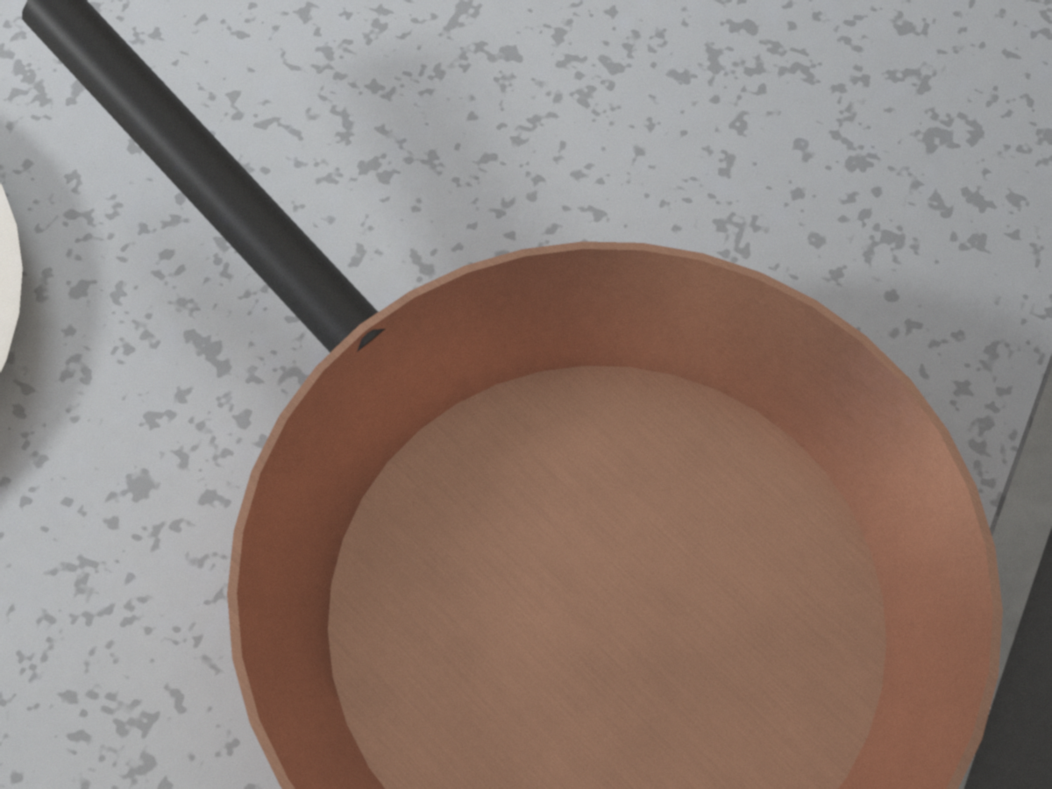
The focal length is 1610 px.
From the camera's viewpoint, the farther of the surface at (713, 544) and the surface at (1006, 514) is the surface at (1006, 514).
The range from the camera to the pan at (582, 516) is 55.3 centimetres.
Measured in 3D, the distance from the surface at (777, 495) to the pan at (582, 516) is 6.8 centimetres.
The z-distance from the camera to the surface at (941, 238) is 61.0 centimetres.
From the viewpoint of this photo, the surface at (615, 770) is 51.4 centimetres away.
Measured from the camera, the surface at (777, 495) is 55.7 centimetres away.
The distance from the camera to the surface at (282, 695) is 49.6 centimetres.
